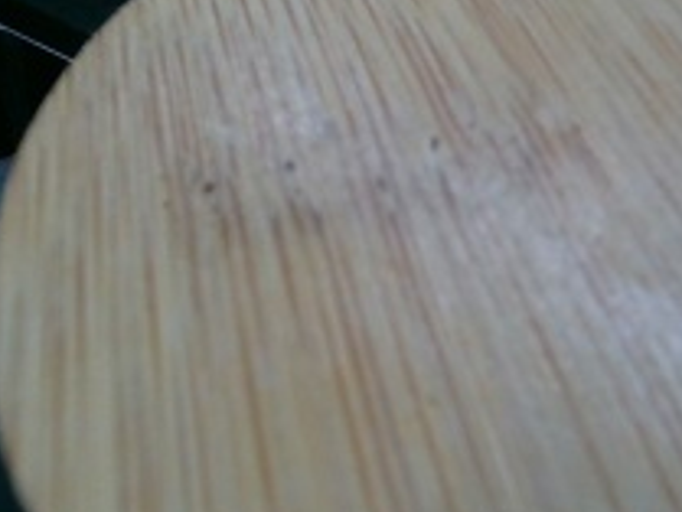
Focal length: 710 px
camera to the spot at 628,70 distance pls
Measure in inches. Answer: 2.6 inches
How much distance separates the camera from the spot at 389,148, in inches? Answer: 2.5 inches
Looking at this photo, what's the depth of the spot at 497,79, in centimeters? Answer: 6.7 centimeters
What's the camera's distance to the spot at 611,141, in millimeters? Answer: 61 millimeters
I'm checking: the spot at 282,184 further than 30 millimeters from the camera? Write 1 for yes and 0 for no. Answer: 1
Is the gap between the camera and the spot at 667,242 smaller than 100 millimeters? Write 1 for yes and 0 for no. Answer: 1
